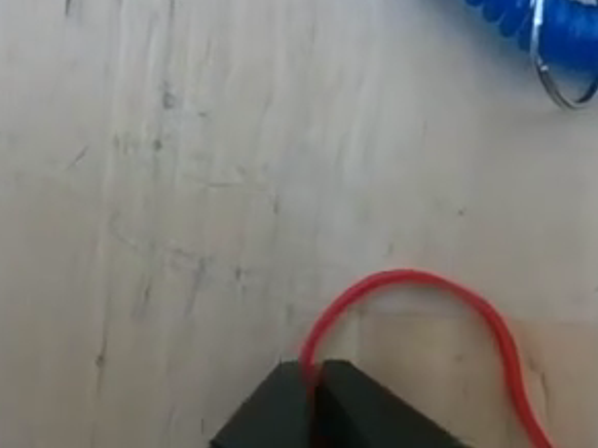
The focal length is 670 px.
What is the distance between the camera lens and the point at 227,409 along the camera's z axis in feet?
0.342

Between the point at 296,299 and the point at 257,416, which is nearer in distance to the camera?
the point at 257,416

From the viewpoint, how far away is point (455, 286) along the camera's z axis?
111 millimetres

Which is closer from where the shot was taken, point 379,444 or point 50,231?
point 379,444

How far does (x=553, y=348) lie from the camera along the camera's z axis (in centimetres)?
11.3

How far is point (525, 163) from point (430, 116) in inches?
0.70

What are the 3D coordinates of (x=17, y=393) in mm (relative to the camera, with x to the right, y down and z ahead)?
(-44, 26, 99)

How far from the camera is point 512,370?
11.2 centimetres

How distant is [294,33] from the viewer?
0.107 m

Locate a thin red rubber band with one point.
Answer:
(475,313)

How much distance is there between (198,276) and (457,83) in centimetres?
5.2

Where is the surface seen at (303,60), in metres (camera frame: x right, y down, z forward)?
(0.000, -0.026, 0.108)

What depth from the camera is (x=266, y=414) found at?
3.21 inches

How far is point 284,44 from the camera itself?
107 mm

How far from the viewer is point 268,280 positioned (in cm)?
10.6

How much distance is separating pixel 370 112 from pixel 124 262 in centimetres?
4.6

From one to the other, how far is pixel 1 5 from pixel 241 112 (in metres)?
0.040
